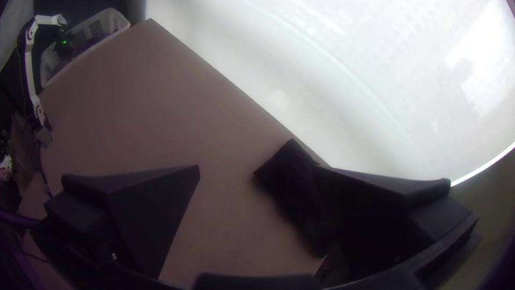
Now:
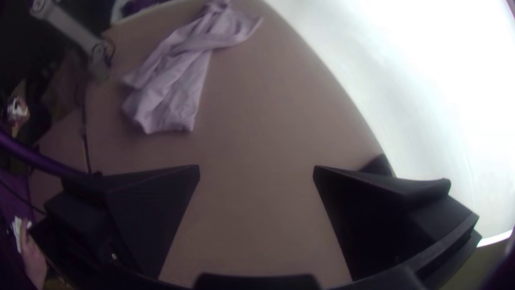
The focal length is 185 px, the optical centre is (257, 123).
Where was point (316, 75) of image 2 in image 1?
[214, 87]
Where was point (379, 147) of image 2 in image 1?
[290, 134]
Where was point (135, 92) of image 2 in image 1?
[75, 147]
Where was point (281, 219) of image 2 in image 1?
[209, 220]
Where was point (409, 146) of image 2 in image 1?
[324, 123]
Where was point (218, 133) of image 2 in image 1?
[140, 163]
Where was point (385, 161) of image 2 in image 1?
[296, 145]
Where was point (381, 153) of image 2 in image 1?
[292, 137]
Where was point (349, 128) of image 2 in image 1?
[253, 125]
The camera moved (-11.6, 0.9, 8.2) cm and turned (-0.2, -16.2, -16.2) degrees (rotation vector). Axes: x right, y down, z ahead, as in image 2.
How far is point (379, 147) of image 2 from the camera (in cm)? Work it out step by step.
Same point in image 1: (290, 134)
Lens distortion: too large to triangulate
Depth by eye ≈ 47.2 cm
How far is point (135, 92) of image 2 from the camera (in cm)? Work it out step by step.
Same point in image 1: (75, 147)
Lens distortion: too large to triangulate
Depth by eye ≈ 41.5 cm
